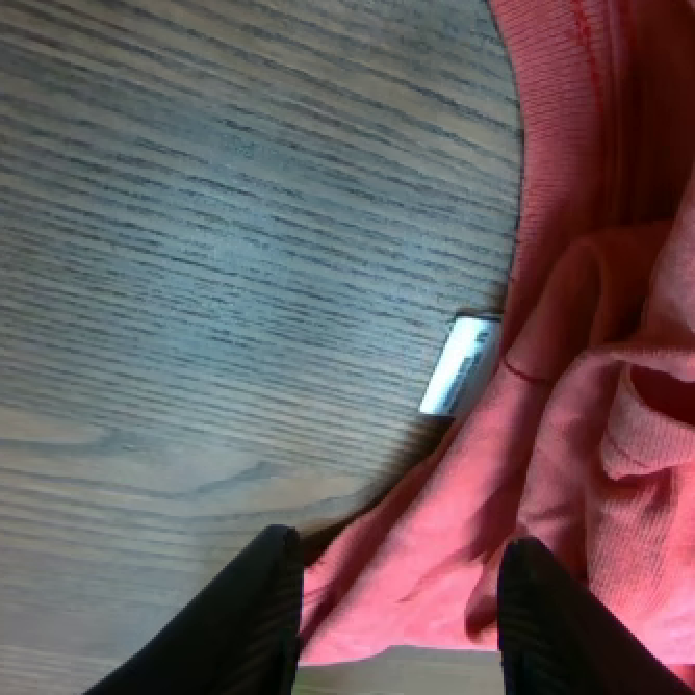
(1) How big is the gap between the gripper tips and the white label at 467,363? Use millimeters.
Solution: 72 millimetres
